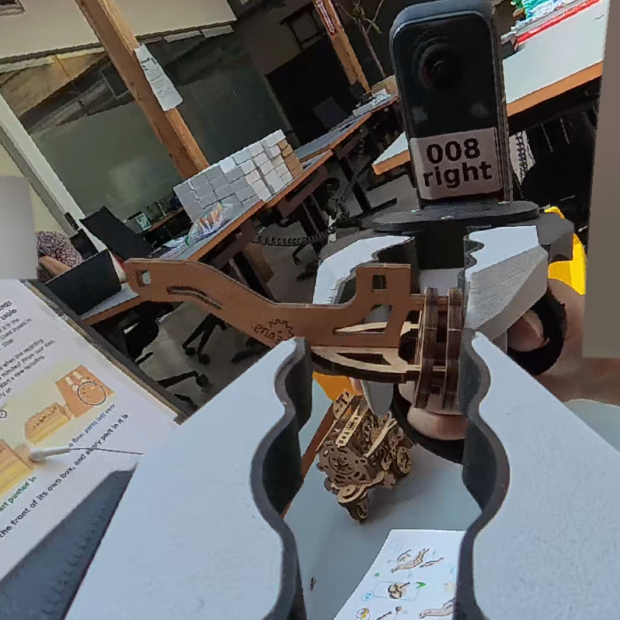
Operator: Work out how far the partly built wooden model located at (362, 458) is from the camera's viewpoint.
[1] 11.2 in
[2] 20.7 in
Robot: [2]
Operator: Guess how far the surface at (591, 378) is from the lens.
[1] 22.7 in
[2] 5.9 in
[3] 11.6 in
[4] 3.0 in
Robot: [3]
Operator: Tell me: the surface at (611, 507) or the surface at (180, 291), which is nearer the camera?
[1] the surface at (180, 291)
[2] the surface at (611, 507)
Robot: [2]
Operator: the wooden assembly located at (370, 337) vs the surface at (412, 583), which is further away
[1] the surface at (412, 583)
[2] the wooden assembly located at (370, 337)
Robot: [1]
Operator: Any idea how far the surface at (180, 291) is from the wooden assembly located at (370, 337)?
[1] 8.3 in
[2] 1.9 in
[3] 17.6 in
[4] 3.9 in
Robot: [2]
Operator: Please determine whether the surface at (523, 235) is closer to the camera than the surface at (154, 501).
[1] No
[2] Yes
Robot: [1]
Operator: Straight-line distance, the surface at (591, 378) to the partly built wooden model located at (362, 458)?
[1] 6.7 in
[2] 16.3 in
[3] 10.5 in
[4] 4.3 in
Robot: [3]
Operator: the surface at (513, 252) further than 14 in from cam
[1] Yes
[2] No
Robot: [2]
